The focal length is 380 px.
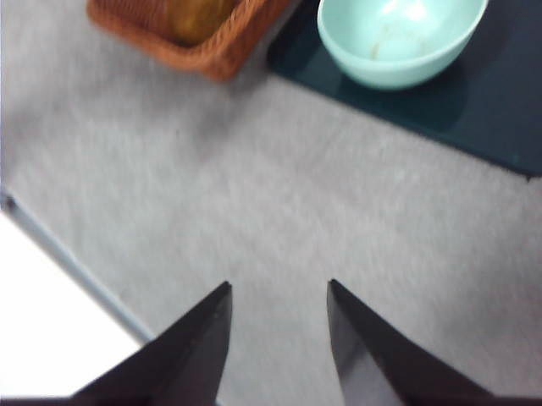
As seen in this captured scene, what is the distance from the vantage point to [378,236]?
28.6 cm

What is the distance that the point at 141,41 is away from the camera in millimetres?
351

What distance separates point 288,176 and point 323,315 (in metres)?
0.117

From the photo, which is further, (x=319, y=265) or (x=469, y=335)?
(x=319, y=265)

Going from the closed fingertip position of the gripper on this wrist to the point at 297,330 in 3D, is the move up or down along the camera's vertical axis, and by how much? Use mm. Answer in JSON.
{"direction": "down", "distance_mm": 64}

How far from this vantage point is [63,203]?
0.390m

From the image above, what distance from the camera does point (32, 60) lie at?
0.492 meters

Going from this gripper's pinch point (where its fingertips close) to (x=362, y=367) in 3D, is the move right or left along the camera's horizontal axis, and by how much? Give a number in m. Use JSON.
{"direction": "right", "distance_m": 0.018}

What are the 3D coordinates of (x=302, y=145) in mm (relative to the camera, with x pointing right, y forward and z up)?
(22, 332, 49)

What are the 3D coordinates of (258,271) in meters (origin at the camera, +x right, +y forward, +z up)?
(-0.015, 0.303, -0.056)

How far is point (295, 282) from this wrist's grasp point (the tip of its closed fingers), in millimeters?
171

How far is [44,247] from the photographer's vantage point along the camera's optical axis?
1.241 feet

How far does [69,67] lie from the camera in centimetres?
46.5

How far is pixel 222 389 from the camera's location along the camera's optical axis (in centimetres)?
27.9

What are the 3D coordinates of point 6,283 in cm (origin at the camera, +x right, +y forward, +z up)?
(-26.5, 37.3, -8.0)

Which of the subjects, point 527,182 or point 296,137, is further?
point 296,137

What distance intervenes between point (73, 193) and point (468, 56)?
38.8 centimetres

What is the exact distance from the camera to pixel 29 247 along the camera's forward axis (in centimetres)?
38.3

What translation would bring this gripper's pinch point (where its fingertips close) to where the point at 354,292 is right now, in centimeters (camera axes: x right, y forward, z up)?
(5.4, 15.3, -3.6)

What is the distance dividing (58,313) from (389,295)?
288mm

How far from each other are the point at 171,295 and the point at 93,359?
83mm

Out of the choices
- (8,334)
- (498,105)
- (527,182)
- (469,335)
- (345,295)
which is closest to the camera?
(345,295)

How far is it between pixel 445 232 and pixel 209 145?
0.714 ft

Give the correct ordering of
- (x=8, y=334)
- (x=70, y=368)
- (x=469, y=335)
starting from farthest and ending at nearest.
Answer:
(x=8, y=334) > (x=70, y=368) > (x=469, y=335)

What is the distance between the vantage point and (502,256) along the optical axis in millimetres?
257

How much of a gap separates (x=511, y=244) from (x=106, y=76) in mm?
432
